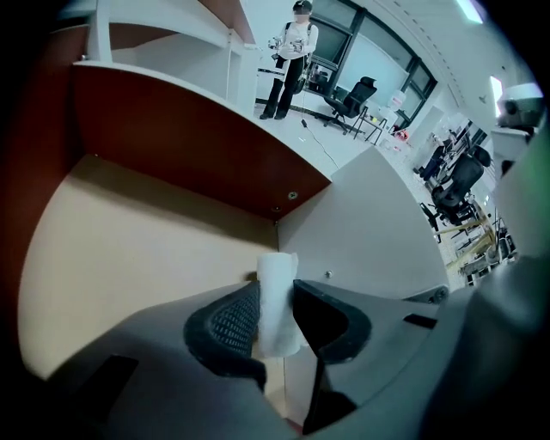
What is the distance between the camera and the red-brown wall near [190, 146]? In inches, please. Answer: 3.9 inches
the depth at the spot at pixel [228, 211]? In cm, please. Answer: 16.9 centimeters
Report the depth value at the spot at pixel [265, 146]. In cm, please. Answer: 10.5 centimeters
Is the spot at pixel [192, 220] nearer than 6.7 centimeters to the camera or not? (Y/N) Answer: N
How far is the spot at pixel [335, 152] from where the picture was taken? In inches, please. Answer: 57.1 inches
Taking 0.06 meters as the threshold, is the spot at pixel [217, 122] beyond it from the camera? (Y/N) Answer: Y
